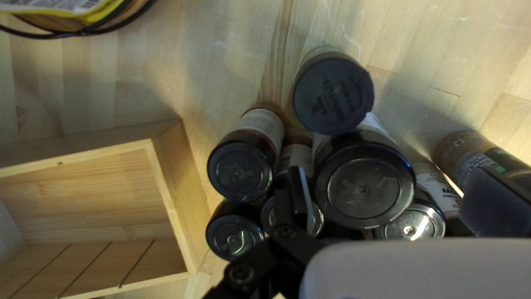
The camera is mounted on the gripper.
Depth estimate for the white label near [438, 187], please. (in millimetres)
232 mm
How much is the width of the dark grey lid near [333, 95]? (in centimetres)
4.1 cm
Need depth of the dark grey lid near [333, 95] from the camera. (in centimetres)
15.3 cm
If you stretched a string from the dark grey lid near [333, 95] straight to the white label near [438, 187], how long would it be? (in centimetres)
14.2 cm
